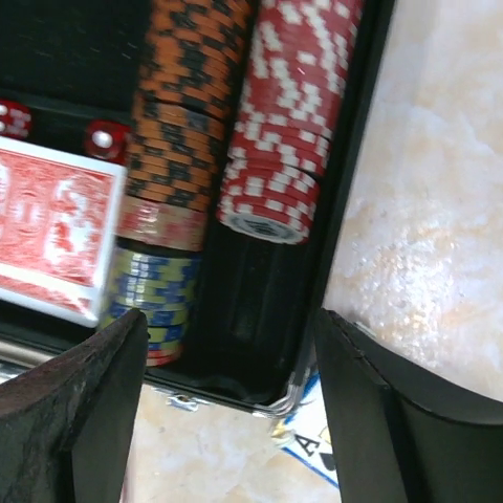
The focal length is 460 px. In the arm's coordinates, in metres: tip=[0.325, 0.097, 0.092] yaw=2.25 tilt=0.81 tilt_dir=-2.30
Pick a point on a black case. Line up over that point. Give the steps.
Black case: at (46, 55)
Going straight down, the gripper lands at: (260, 285)
Gap right in the image ≈ -0.107 m
Gap up in the image ≈ 0.112 m
Image right, in the arm's axes = (cos(yaw), sin(yaw)) = (cos(2.25), sin(2.25)) = (-0.628, 0.778)
Image up, in the arm's axes = (-sin(yaw), cos(yaw)) = (-0.778, -0.628)
Move = gap right * image right + gap up * image up = -0.107 * (-0.628, 0.778) + 0.112 * (-0.778, -0.628) = (-0.020, -0.154) m
Target = tip + move = (0.325, 0.097) + (-0.020, -0.154) = (0.305, -0.057) m
Length of the move = sqrt((-0.020)^2 + (-0.154)^2) = 0.155 m
Lined up to begin with (within 0.02 m)? 0.155 >= 0.02, so no
